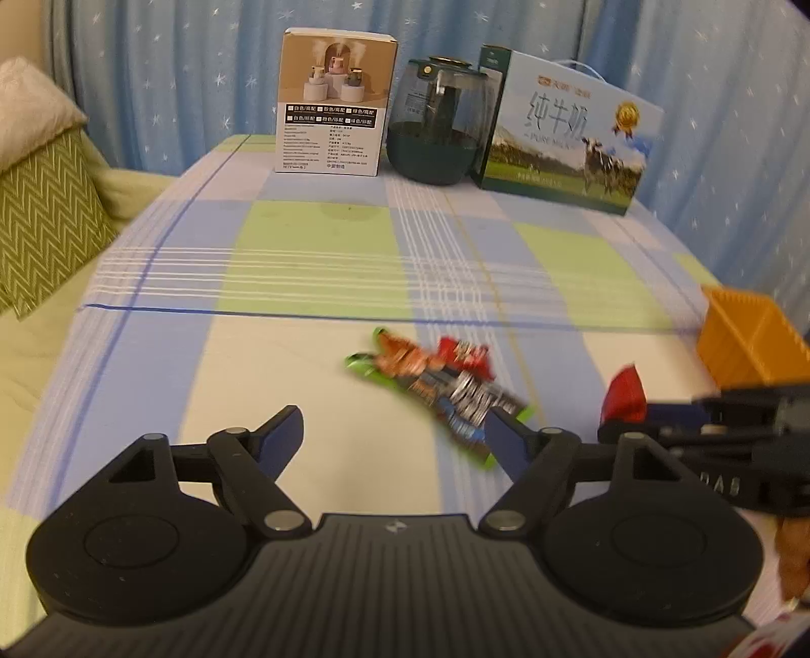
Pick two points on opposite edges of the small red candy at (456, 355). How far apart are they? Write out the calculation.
Actual size ≈ 3.5 cm
Opposite edges: (438, 351), (488, 363)
Apparent size = √((488 - 438)² + (363 - 351)²) = 51 px
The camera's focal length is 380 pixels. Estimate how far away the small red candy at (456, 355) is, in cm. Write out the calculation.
Depth = focal length × actual size / apparent size = 380 × 3.5 / 51 = 26.1 cm
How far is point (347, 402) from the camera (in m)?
0.222
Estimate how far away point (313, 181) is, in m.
0.427
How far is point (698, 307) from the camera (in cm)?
37.4
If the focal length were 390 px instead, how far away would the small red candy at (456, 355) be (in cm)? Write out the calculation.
Depth = focal length × actual size / apparent size = 390 × 3.5 / 51 = 26.8 cm
